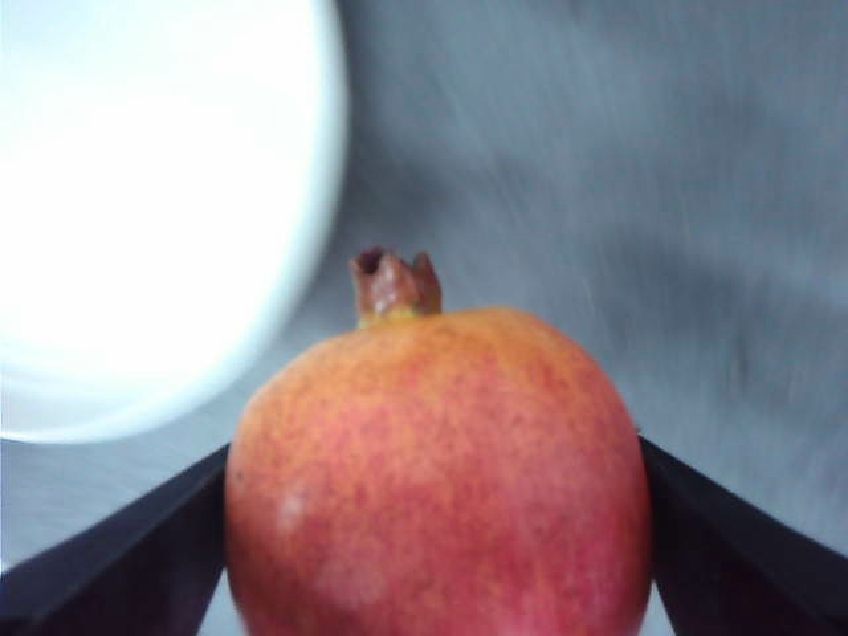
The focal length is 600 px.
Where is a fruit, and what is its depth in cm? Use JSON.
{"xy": [437, 478], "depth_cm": 7.8}
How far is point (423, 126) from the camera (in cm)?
17.4
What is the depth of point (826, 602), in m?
0.070
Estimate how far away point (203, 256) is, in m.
0.187
